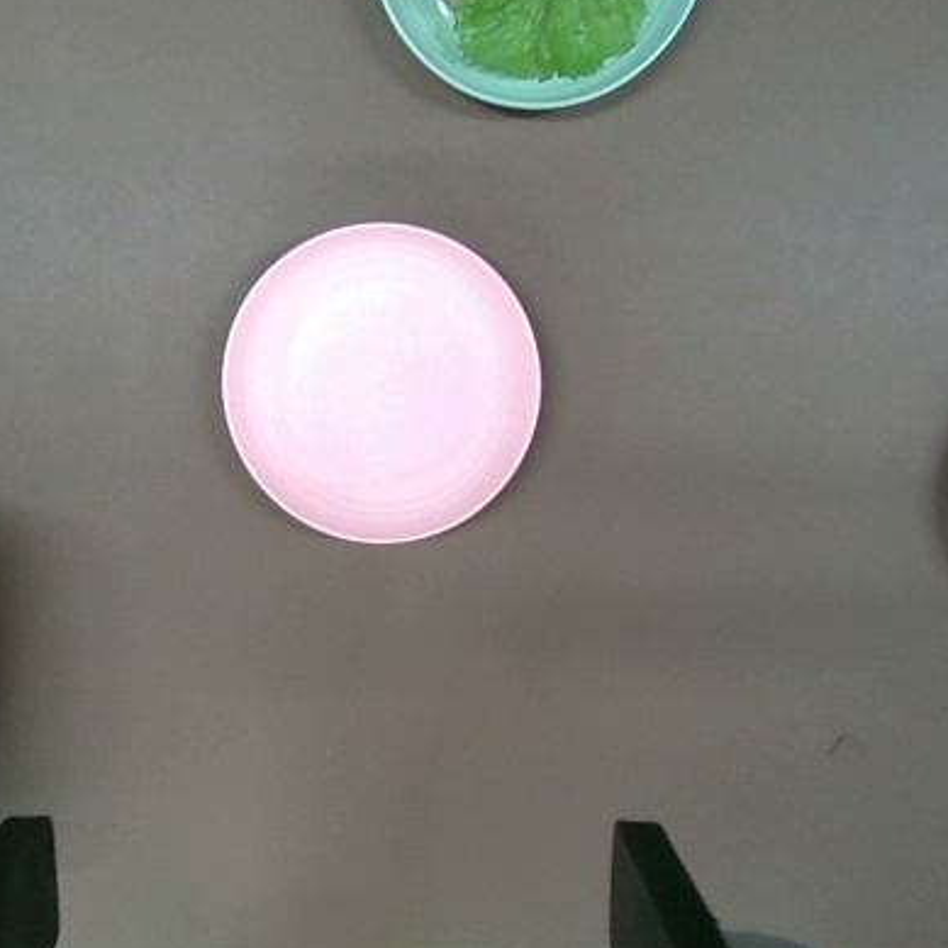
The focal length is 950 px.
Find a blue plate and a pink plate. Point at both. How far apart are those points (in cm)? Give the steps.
Blue plate: at (420, 13), depth: about 55.7 cm
Pink plate: at (381, 371), depth: about 61.0 cm
Offset across the image: about 20.6 cm
Depth offset = 61.0 - 55.7 = 5.3 cm
Distance = sqrt(offset across the image^2 + depth offset^2) = sqrt(20.6^2 + 5.3^2) = 21.3 cm
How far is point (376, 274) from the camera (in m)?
0.596
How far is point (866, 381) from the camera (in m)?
0.611
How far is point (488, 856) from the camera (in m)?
0.682
